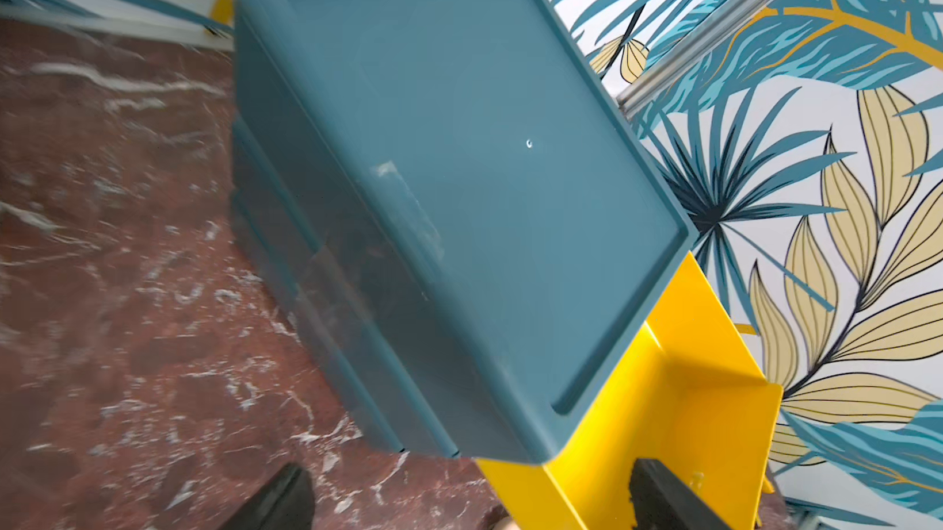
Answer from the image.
gap fingertips the teal chest @ 457,184	11 centimetres.
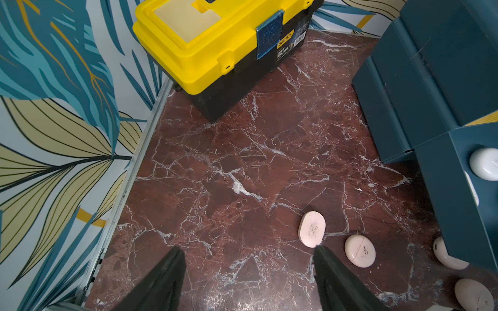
gap fingertips the oval pink case @ 311,229	25 centimetres.
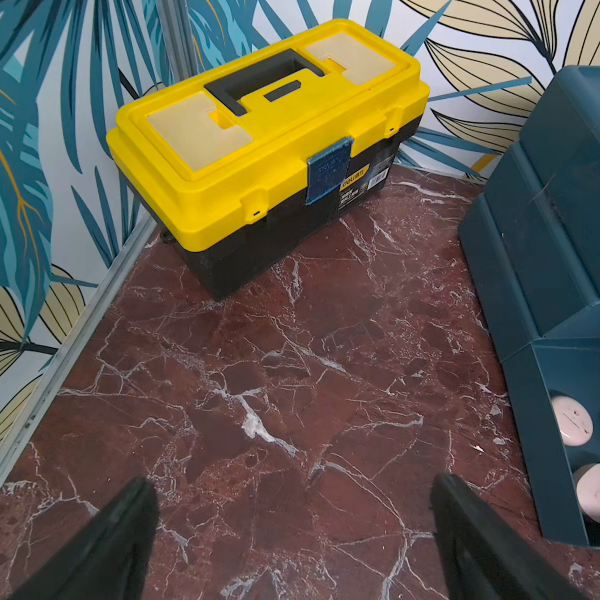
gap fingertips the yellow toolbox @ 259,135	31 centimetres.
